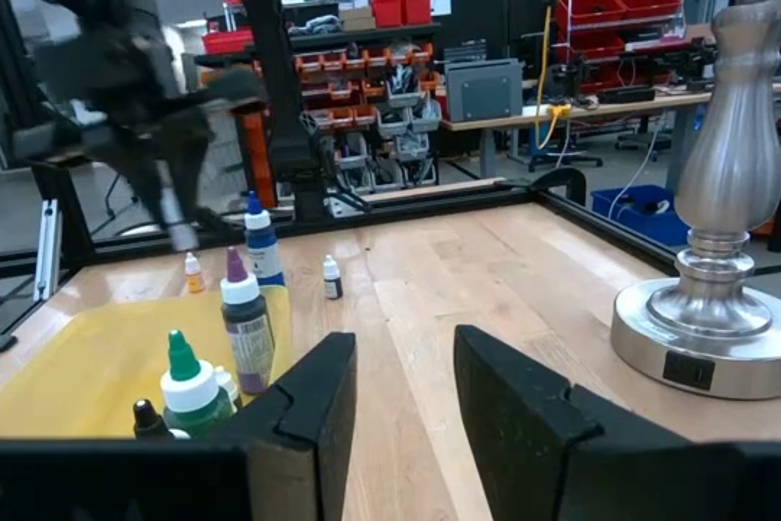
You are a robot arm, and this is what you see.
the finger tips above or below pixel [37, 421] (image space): Above.
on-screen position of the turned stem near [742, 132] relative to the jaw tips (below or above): Above.
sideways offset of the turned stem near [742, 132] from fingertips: Right: 23.1cm.
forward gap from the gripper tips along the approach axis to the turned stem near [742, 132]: 20.7cm.
